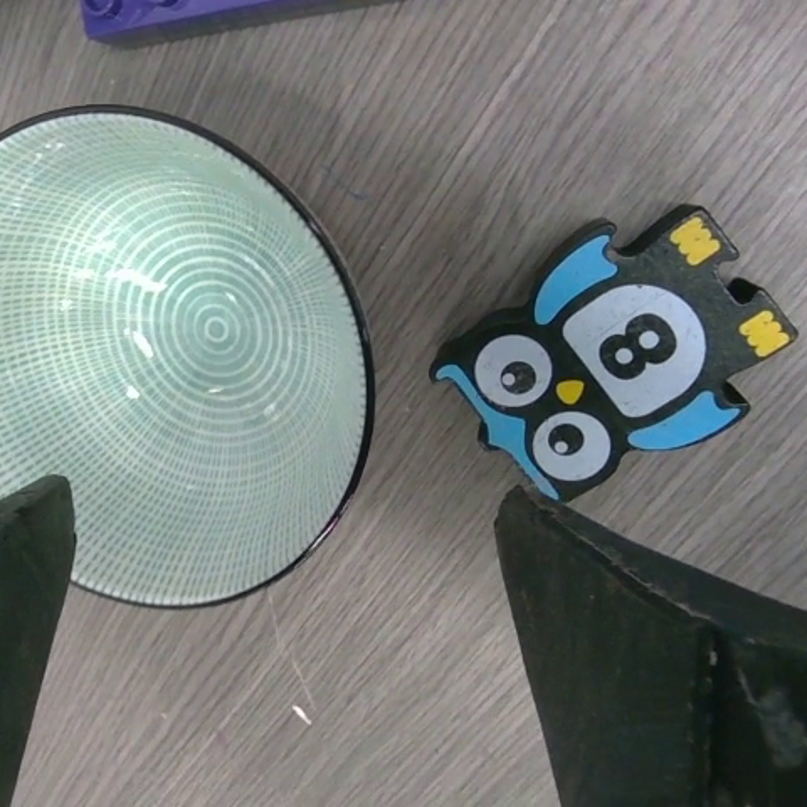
> For the owl toy @ (x=612, y=362), what's the left/right correction for the gripper? [millimetres] Digits only. Positive means left.
-74
> After going 18 millimeters forward, am I still short of the owl toy @ (x=612, y=362)?
yes
> State the lateral offset of the ringed bowl @ (x=142, y=353) with respect to the gripper tips. [millimetres] Digits only. Count left as positive.
40
> In gripper-forward terms, how far away is the ringed bowl @ (x=142, y=353) from the tips? [millimetres] Digits only.
59
